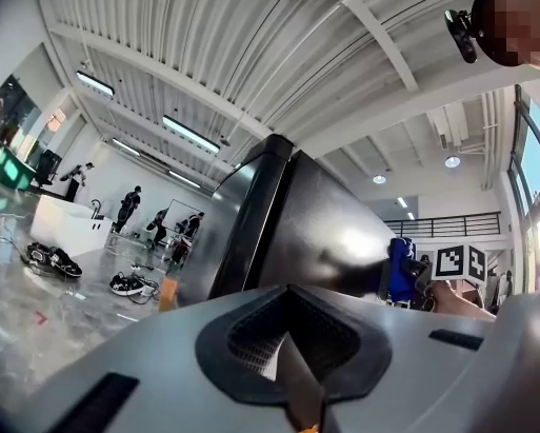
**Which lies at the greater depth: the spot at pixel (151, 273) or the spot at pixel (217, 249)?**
The spot at pixel (151, 273)

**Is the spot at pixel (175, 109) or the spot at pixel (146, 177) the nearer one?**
The spot at pixel (175, 109)

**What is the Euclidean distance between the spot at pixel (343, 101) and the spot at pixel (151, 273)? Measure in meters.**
4.14 meters

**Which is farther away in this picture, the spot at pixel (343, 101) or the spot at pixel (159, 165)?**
The spot at pixel (159, 165)

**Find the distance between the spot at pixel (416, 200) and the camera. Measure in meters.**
4.62 meters

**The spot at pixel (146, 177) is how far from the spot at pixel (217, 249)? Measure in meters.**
5.68 meters

